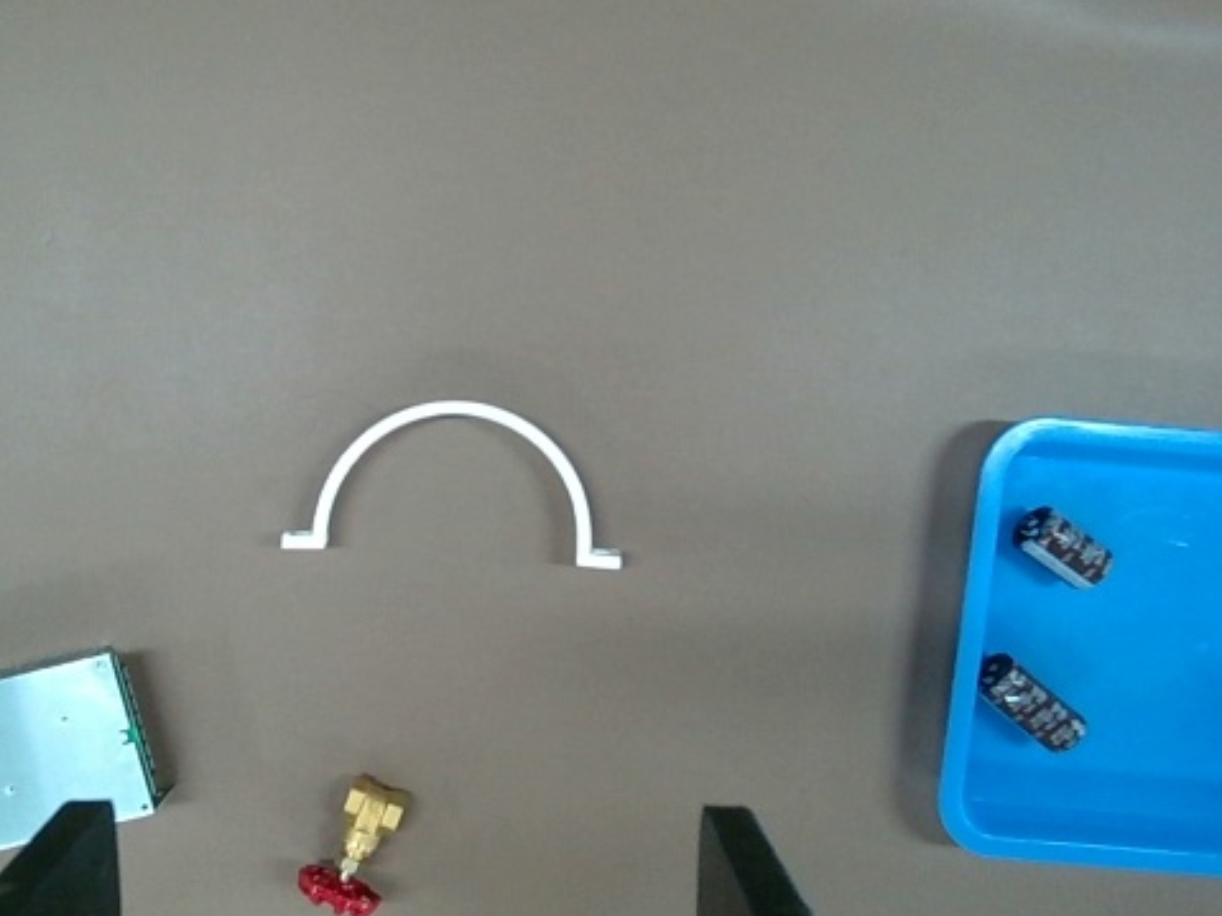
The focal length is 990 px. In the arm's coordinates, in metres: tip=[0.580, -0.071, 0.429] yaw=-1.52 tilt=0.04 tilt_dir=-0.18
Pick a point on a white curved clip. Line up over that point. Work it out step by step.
White curved clip: at (299, 539)
Spot straight below the gripper: (447, 556)
Offset right in the image ≈ -0.084 m
Offset up in the image ≈ 0.015 m
Image right, in the arm's axes = (cos(yaw), sin(yaw)) = (cos(-1.52), sin(-1.52)) = (0.051, -0.999)
Image up, in the arm's axes = (-sin(yaw), cos(yaw)) = (0.999, 0.051)
Move = offset right * image right + offset up * image up = -0.084 * (0.051, -0.999) + 0.015 * (0.999, 0.051) = (0.011, 0.085) m
Goal = tip + move = (0.580, -0.071) + (0.011, 0.085) = (0.591, 0.014) m
Distance to move = sqrt(0.011^2 + 0.085^2) = 0.086 m
Lined up to begin with (within 0.02 m)? 0.086 >= 0.02, so no
